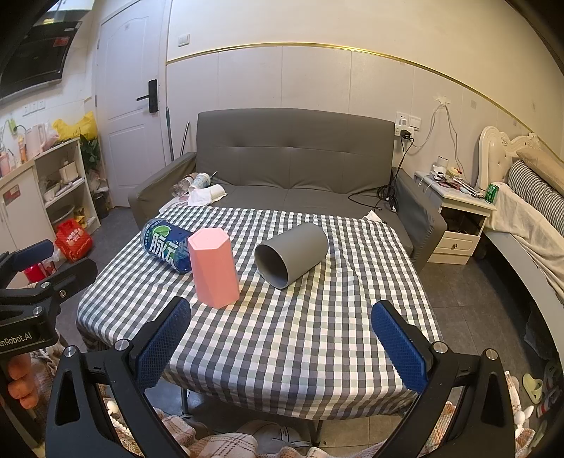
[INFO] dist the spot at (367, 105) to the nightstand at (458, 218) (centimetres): 93.6
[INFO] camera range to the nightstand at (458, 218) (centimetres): 109.0
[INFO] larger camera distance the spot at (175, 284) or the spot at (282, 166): spot at (282, 166)
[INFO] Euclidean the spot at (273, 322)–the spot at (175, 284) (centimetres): 16.7
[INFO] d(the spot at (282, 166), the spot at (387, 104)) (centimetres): 74.8
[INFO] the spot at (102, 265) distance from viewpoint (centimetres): 105.0
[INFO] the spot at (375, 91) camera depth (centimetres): 96.2
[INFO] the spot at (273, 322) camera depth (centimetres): 26.4
